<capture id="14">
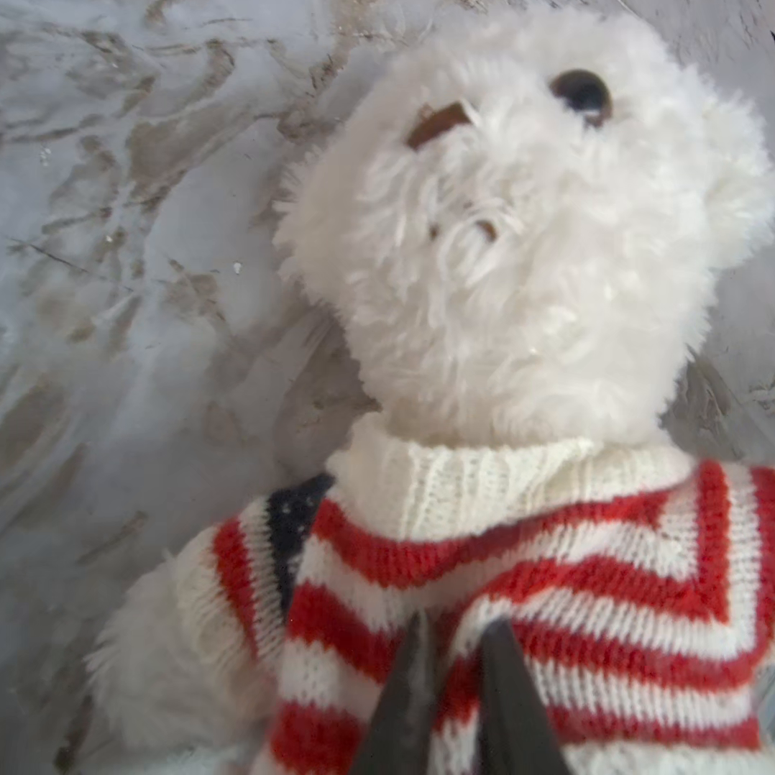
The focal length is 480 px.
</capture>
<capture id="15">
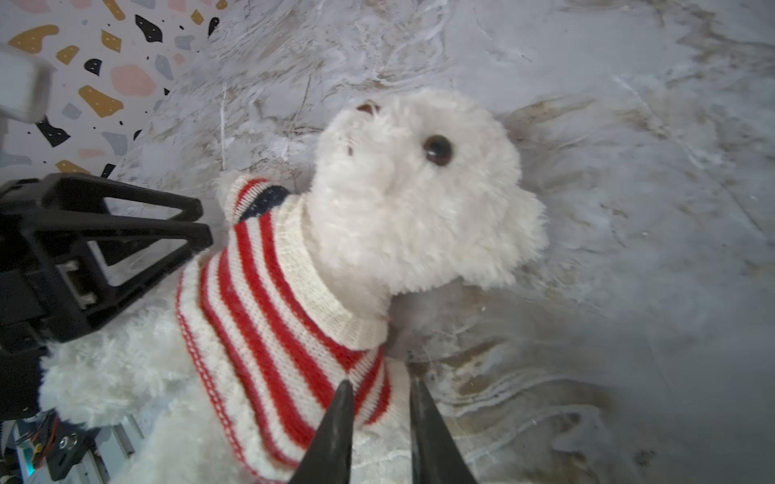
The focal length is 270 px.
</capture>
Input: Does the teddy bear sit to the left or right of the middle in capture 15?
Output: left
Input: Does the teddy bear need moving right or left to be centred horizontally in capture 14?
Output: left
